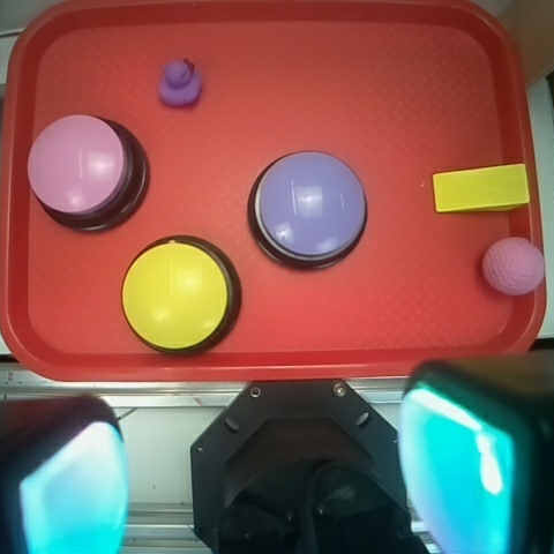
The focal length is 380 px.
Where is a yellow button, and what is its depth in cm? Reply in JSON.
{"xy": [179, 294], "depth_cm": 24.9}
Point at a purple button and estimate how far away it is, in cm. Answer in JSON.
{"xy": [308, 208], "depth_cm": 26.0}
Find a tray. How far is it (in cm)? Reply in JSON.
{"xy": [262, 352], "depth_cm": 28.5}
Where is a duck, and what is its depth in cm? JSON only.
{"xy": [180, 83], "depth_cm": 27.6}
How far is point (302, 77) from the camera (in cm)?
29.7
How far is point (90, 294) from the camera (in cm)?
28.5
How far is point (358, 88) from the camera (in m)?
0.298
